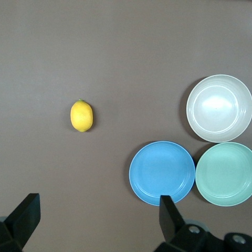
- Grasp planning: width of the lemon seen at (82, 116)?
1: 3.1 cm
2: 1.5 cm
3: 6.2 cm
- 3
- From the image, estimate how long the lemon seen at (82, 116) really is.
1: 14.7 cm
2: 9.0 cm
3: 5.5 cm
4: 24.0 cm
- 2
- What's the depth to the lemon seen at (82, 116)?
1: 27.7 cm
2: 55.4 cm
- 2
